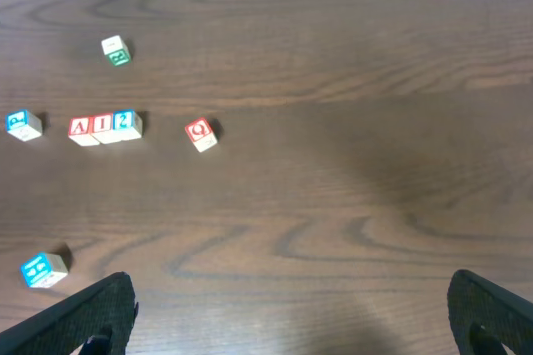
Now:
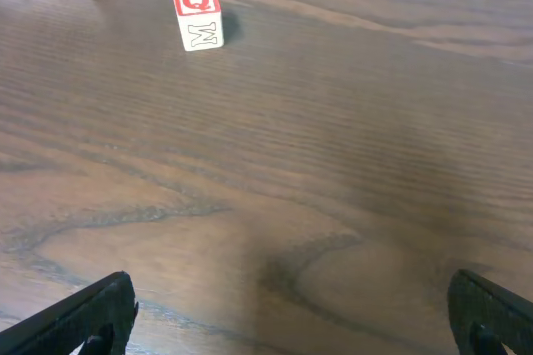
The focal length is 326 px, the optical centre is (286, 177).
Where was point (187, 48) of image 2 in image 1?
[200, 151]
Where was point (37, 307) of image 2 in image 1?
[189, 290]
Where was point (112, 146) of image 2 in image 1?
[187, 215]
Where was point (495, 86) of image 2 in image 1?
[365, 115]
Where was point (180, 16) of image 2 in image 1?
[194, 141]
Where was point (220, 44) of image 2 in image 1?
[216, 142]
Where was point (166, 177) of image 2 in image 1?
[217, 222]
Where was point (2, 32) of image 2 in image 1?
[109, 174]
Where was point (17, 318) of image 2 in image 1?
[183, 296]
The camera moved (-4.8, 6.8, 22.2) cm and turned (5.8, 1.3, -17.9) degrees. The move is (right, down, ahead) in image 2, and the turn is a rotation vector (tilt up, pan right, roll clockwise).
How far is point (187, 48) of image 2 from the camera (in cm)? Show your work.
Same point in image 1: (200, 151)
Lens distortion: small
With the camera's turn undone = (200, 151) rotated by (-5.8, -1.3, 17.9) degrees = (200, 157)
Parallax in y = 157 − 48 = 109 px
Pixels from centre = 157 − 177 = -20 px
Depth = (focal length × move down − pixels from centre × move ahead) ÷ parallax = (326 × 6.8 − (-20) × 22.2) ÷ 109 = (2216.8 − (-444)) ÷ 109 = 2660.8 ÷ 109 = 24.4 cm
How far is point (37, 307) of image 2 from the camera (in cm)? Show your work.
Same point in image 1: (189, 290)
Lens distortion: small
With the camera's turn undone = (189, 290) rotated by (-5.8, -1.3, 17.9) degrees = (141, 290)
Parallax in x = 141 − 37 = 104 px
Pixels from centre = 141 − 286 = -145 px
Depth = (focal length × move right − pixels from centre × move ahead) ÷ parallax = (326 × (-4.8) − (-145) × 22.2) ÷ 104 = (-1564.8 − (-3219)) ÷ 104 = 1654.2 ÷ 104 = 15.9 cm
